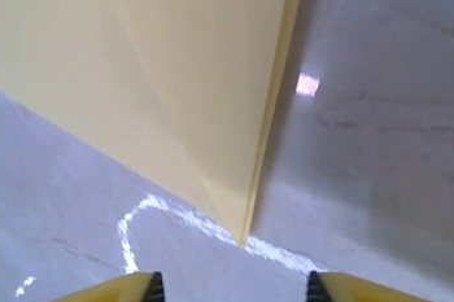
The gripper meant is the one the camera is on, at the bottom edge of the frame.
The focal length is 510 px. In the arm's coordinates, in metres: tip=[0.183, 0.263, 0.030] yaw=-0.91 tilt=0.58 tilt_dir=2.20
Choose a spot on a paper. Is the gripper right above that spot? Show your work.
Paper: at (244, 233)
Spot straight below the gripper: (295, 225)
Offset right in the image ~ -0.013 m
Offset up in the image ~ -0.009 m
Image right, in the arm's axes = (cos(yaw), sin(yaw)) = (cos(-0.91), sin(-0.91)) = (0.614, -0.790)
Image up, in the arm's axes = (-sin(yaw), cos(yaw)) = (0.790, 0.614)
Move = offset right * image right + offset up * image up = -0.013 * (0.614, -0.790) + (-0.009) * (0.790, 0.614) = (-0.015, 0.005) m
Target = tip + move = (0.183, 0.263) + (-0.015, 0.005) = (0.168, 0.268) m
Length of the move = sqrt((-0.015)**2 + 0.005**2) = 0.016 m
Lined up (within 0.02 m)? 0.016 < 0.02, so yes
